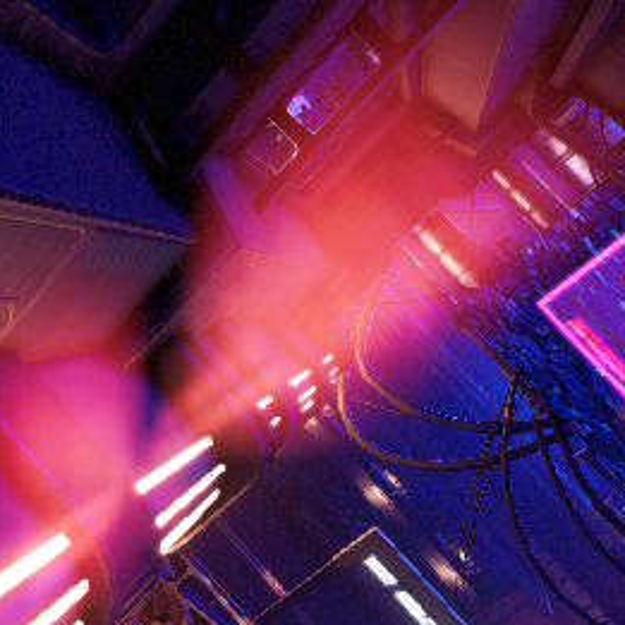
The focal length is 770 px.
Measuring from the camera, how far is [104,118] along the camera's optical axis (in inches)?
110

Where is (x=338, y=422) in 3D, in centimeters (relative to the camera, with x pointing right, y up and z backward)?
(109, -545, -3795)

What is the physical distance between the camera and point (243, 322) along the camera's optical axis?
6.23 metres

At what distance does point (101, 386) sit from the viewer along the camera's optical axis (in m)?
3.08

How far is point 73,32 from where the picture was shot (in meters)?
2.50

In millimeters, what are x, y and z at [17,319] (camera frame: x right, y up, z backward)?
(-914, -14, -2298)

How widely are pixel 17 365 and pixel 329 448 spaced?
36047mm

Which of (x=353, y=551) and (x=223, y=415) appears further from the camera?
(x=353, y=551)

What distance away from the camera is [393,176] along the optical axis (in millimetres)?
8649

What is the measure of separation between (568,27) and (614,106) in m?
1.54

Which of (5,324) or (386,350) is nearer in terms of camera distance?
(5,324)

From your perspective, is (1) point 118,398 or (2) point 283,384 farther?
(2) point 283,384

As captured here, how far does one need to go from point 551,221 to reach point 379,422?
20035 mm

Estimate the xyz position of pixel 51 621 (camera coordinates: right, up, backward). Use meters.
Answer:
(-0.65, -0.78, -1.76)

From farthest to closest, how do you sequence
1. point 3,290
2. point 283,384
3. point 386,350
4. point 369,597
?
point 386,350 → point 369,597 → point 283,384 → point 3,290

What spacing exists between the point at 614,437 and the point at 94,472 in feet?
43.5

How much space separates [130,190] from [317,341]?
6.15m

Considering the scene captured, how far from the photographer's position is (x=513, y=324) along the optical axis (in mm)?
14330

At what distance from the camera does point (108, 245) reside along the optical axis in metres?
2.46

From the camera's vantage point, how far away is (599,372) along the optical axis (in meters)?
14.0

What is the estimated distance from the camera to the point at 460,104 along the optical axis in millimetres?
7286

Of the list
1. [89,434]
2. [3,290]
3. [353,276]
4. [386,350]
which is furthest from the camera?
[386,350]

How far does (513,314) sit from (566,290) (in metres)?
0.84
